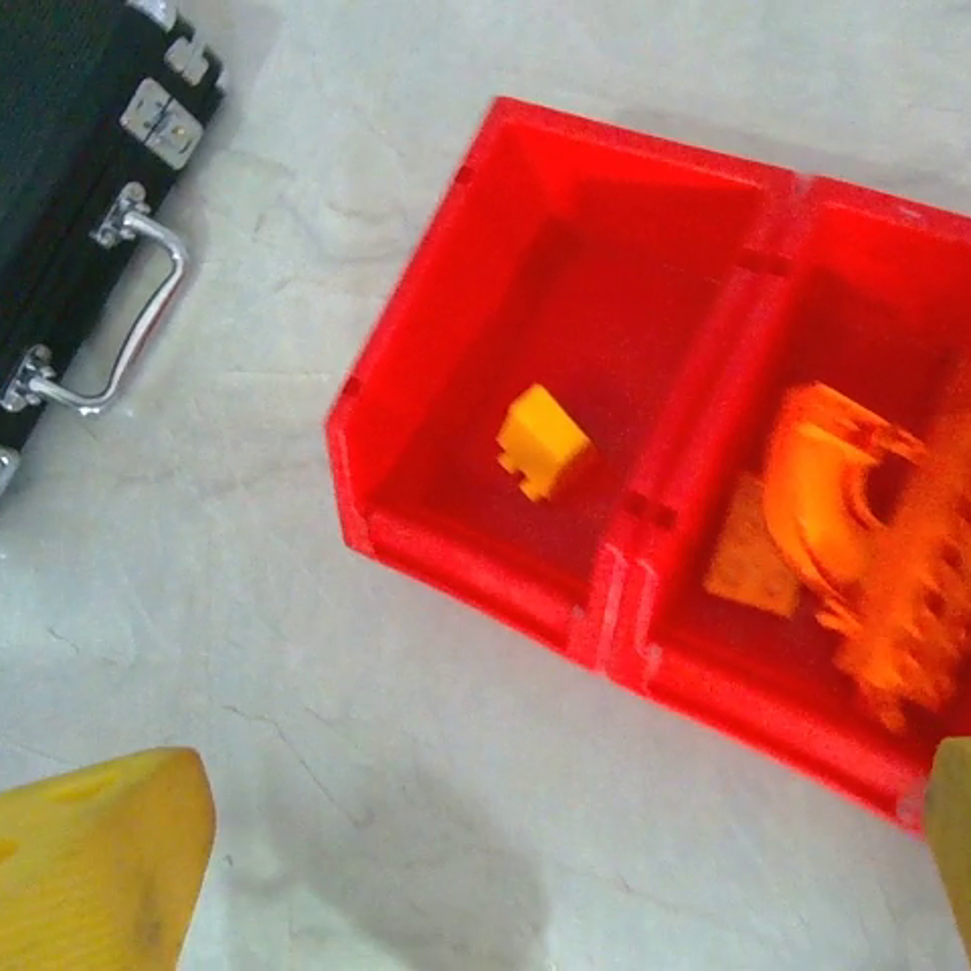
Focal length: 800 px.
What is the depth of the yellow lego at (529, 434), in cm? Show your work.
Actual size ≈ 3.5 cm
Opposite edges: (508, 411), (566, 476)
Size in the image = sqrt((566 - 508)^2 + (476 - 411)^2) = 87 px
Distance = focal length * actual size / size in the image = 800 * 3.5 / 87 = 32.2 cm
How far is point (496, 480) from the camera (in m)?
0.342
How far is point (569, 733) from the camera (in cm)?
31.5
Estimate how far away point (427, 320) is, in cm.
30.0
